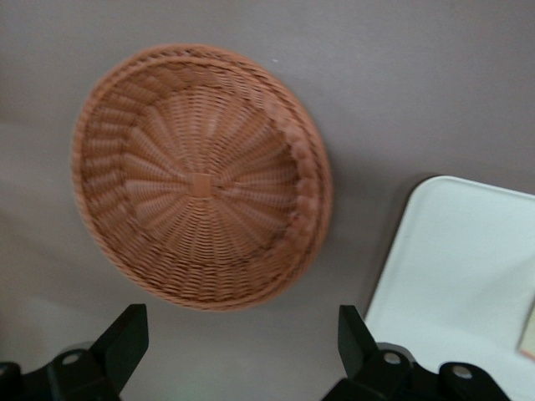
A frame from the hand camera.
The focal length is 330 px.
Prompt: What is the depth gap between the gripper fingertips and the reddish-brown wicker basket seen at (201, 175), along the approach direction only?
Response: around 23.1cm

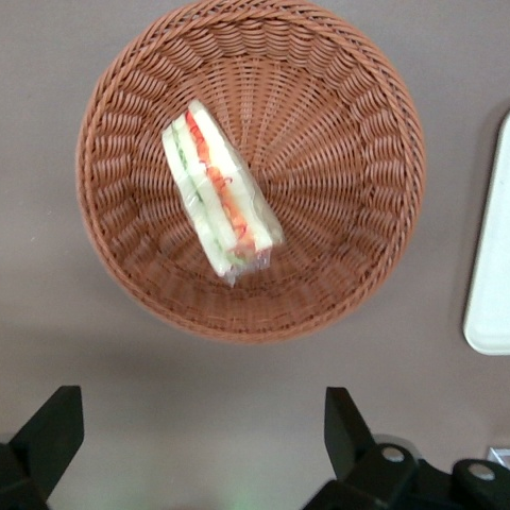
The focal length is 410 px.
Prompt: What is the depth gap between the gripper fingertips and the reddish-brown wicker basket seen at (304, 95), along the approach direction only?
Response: around 22.3cm

